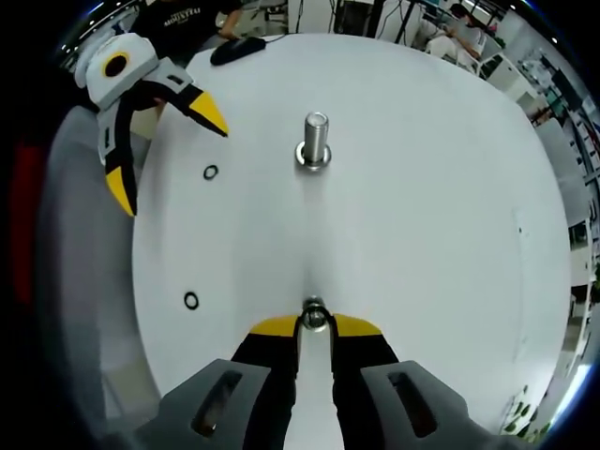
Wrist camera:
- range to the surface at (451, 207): 19.6 centimetres
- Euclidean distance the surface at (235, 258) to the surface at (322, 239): 8.4 centimetres
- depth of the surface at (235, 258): 17.8 centimetres
